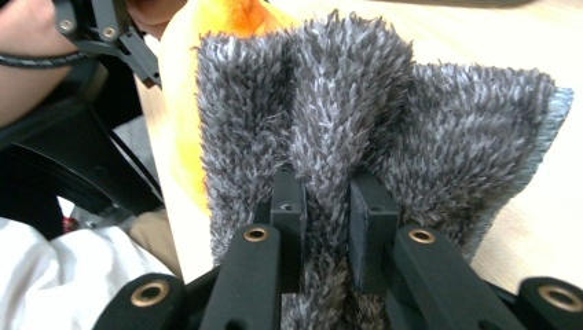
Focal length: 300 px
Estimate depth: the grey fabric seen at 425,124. 8 cm
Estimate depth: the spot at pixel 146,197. 53 cm
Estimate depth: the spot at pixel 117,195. 50 cm
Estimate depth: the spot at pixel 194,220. 23 cm
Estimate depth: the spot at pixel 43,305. 25 cm
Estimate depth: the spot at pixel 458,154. 8 cm
